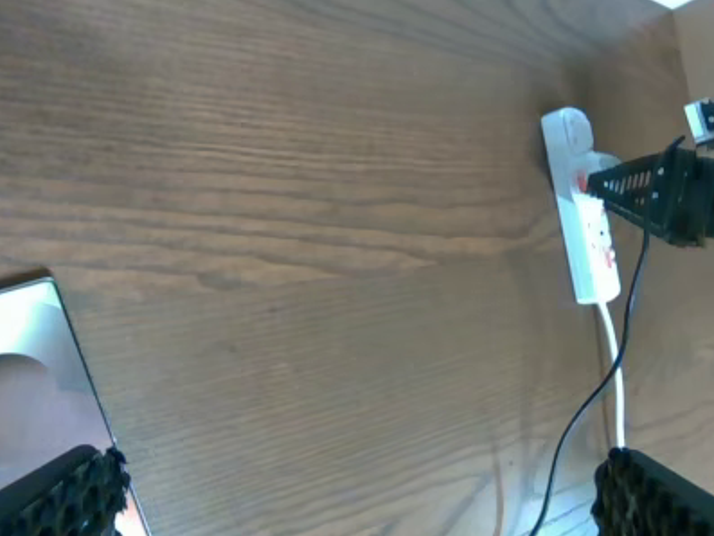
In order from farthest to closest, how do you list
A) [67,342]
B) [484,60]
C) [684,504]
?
[484,60] → [67,342] → [684,504]

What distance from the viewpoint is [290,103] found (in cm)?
41.6

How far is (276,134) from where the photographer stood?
0.405 m

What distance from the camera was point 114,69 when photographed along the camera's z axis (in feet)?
1.114

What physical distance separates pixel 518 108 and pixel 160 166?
39.2 cm

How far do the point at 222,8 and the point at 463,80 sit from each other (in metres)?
0.246

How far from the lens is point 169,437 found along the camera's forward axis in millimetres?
327

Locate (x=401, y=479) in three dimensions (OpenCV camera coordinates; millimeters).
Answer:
(33, 155, 426)

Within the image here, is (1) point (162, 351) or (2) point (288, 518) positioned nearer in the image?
(1) point (162, 351)

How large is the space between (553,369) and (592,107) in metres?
0.336

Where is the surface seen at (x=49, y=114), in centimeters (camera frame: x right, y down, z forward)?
(-16.5, -8.3, 31.3)

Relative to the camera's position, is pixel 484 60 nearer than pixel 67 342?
No

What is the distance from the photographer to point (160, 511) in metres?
0.317

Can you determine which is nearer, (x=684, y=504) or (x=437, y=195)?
(x=684, y=504)

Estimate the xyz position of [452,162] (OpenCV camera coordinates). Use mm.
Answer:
(84, -93, 519)

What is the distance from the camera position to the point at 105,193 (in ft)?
1.068

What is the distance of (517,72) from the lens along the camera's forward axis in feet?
2.000

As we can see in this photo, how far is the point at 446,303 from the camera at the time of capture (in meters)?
0.487

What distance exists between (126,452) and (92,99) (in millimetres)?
196

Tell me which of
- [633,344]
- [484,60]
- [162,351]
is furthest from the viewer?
[633,344]

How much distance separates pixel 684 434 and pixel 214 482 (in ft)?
2.078

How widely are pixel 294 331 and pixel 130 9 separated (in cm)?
22.2

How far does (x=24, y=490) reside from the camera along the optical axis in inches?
2.97
